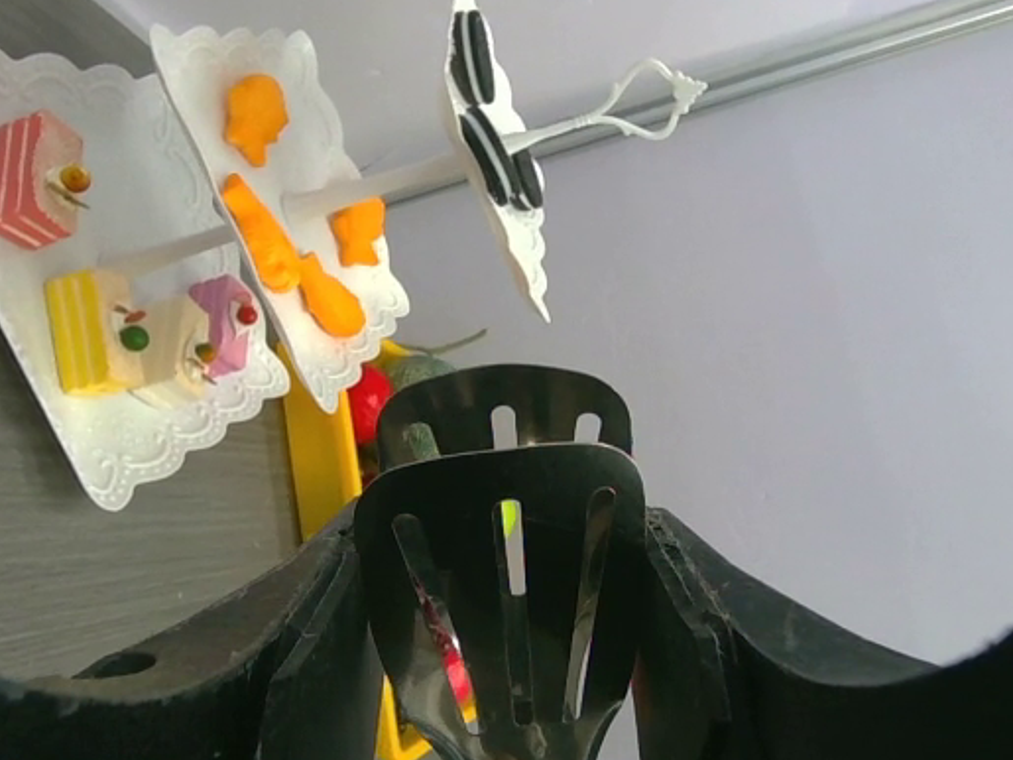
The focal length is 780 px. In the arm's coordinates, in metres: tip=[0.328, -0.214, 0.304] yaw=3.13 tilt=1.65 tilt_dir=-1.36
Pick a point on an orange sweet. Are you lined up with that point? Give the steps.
Orange sweet: at (258, 119)
Where the gripper would land, going straight down: left of the picture
Error right in the picture: about -0.035 m, ignoring height (the point only appears right of the landing spot because of the viewpoint)
Error up in the picture: about 0.321 m
Picture right, in the arm's axes = (cos(yaw), sin(yaw)) = (cos(3.13), sin(3.13)) = (-1.000, 0.012)
Picture up, in the arm's axes = (-sin(yaw), cos(yaw)) = (-0.012, -1.000)
Move = error right * picture right + error up * picture up = -0.035 * (-1.000, 0.012) + 0.321 * (-0.012, -1.000) = (0.031, -0.321) m
New position = tip + move = (0.328, -0.214) + (0.031, -0.321) = (0.359, -0.535) m
Distance to move = sqrt(0.031^2 + (-0.321)^2) = 0.322 m
Lined up (within 0.02 m)? 0.322 >= 0.02, so no
